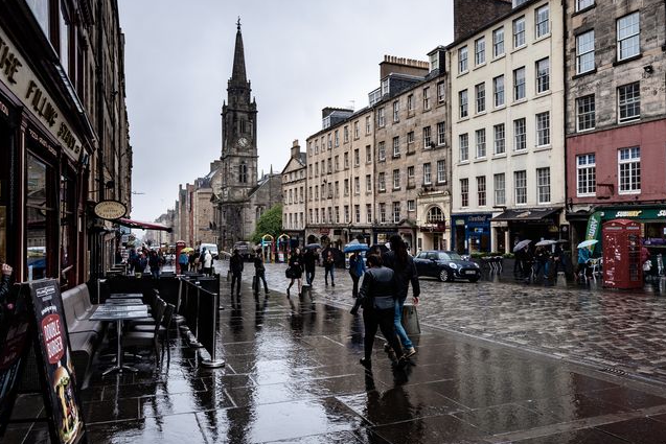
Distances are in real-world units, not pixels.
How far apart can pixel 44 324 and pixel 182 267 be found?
78.9ft

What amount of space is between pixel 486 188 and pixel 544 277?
32.6ft

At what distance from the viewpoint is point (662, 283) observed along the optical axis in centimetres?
2124

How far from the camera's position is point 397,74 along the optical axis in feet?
153

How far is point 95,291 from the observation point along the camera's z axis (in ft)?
44.6

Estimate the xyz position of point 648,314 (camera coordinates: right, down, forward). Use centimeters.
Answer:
(733, 217, 1295)

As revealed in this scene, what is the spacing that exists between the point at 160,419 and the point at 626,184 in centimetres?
2658

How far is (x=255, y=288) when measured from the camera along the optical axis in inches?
776

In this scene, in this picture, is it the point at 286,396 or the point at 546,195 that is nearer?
the point at 286,396

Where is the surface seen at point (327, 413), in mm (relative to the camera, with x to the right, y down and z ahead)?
(-60, 2007, 5697)

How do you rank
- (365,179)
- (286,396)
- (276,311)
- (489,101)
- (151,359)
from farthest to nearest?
(365,179) > (489,101) > (276,311) > (151,359) > (286,396)

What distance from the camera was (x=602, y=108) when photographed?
27477 mm

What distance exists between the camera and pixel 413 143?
42.2m

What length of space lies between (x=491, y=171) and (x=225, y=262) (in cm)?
3793

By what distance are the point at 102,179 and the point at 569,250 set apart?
72.4 ft

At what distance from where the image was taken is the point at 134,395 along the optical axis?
6.30 m

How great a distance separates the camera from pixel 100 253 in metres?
19.1

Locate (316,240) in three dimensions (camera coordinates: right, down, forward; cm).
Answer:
(-181, 201, 5742)

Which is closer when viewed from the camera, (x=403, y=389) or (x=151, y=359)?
(x=403, y=389)

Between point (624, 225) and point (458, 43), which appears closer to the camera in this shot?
point (624, 225)

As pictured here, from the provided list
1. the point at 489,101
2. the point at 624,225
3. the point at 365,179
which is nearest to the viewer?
the point at 624,225

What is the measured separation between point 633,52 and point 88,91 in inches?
948

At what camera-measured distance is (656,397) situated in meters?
6.24
